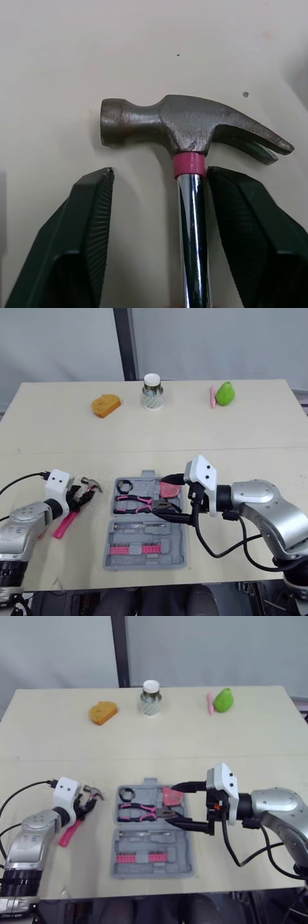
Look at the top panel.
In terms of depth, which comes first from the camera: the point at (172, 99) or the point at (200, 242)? The point at (200, 242).
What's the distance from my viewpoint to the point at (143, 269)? 9 centimetres.
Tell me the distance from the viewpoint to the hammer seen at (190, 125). 10 centimetres.
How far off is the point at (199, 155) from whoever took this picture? 10 centimetres.
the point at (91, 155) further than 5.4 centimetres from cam Yes.
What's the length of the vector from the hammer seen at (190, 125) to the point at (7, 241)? 8 centimetres.
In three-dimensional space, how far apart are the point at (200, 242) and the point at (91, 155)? 6 centimetres.
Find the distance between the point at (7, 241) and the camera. 9 centimetres.
